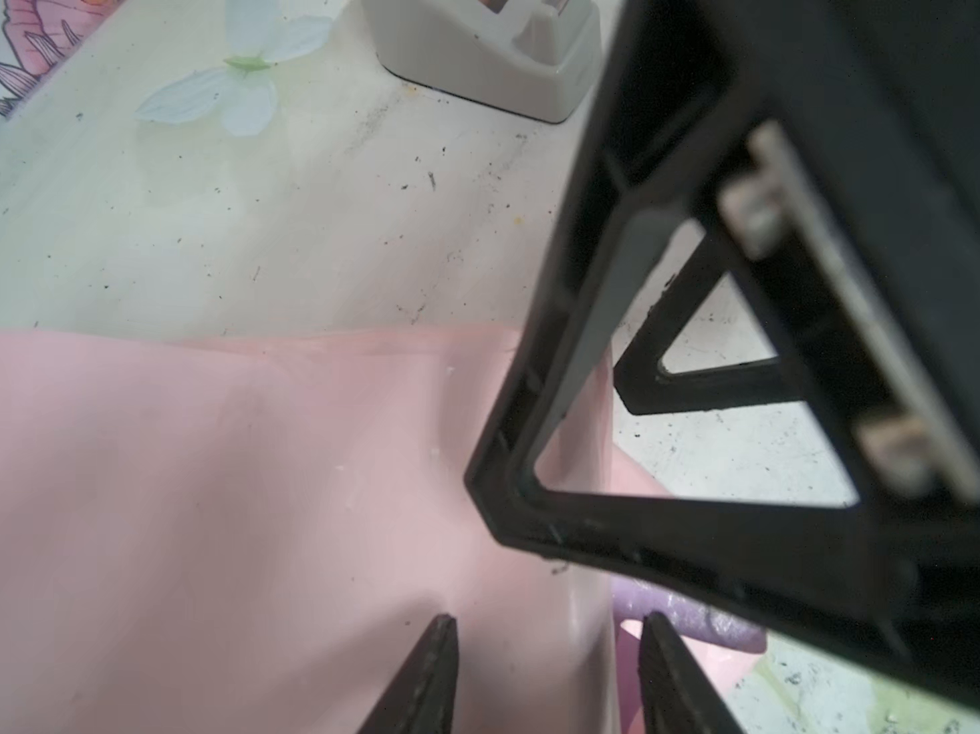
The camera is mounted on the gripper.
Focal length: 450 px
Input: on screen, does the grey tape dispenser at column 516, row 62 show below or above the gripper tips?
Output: In the photo, the grey tape dispenser at column 516, row 62 is above the gripper tips.
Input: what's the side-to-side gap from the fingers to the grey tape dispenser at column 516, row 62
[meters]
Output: About 0.013 meters left.
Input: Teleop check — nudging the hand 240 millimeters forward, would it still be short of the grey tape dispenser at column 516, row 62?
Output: Nope
